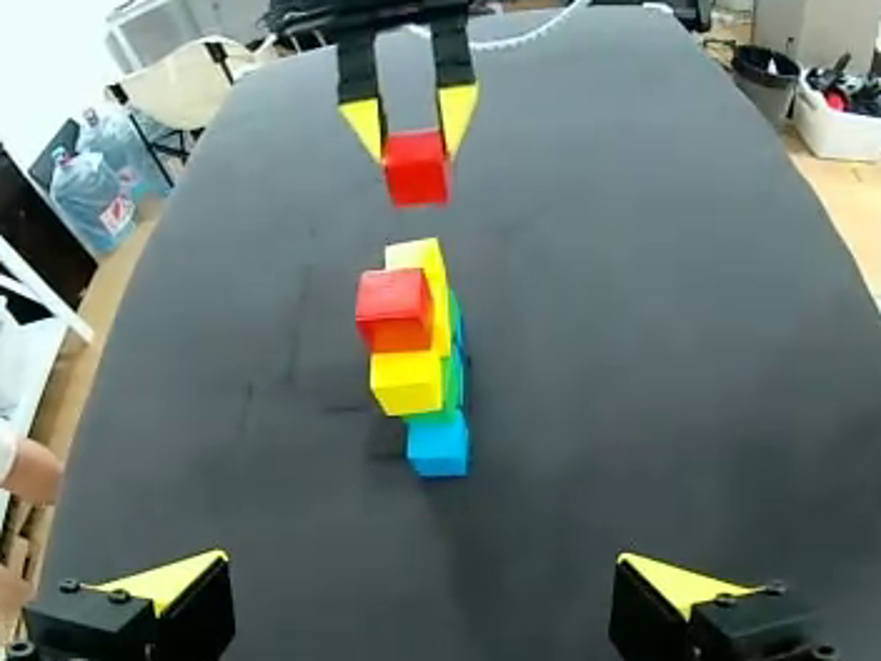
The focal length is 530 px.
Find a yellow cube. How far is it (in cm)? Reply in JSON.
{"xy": [409, 381], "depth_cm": 25.0}
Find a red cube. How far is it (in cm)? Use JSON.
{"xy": [391, 296], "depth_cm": 24.1}
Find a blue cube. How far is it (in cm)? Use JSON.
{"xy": [436, 439], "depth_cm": 29.3}
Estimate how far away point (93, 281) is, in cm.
182.7
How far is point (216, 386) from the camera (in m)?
0.391
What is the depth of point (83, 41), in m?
1.965
